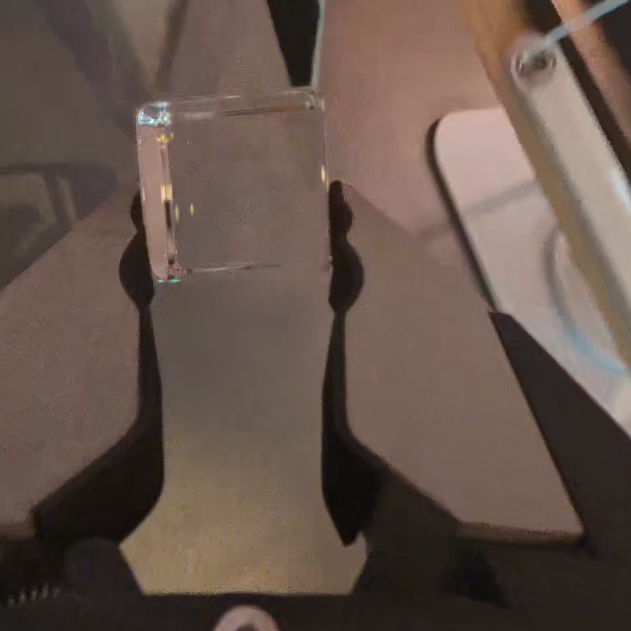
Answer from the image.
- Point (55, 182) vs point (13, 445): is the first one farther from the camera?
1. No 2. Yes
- 2. Yes
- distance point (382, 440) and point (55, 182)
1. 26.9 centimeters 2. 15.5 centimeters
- 2. 15.5 centimeters
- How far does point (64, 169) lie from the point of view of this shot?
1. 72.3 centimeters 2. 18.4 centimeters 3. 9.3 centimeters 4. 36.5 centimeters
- 2. 18.4 centimeters
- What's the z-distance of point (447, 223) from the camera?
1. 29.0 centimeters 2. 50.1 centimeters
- 1. 29.0 centimeters
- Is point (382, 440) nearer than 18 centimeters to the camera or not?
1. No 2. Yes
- 2. Yes
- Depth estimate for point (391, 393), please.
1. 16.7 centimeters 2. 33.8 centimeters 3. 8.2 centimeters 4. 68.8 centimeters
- 3. 8.2 centimeters
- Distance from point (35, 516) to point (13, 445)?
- 1.0 centimeters
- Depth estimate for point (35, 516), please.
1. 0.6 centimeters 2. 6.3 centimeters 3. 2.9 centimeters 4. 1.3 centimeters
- 2. 6.3 centimeters
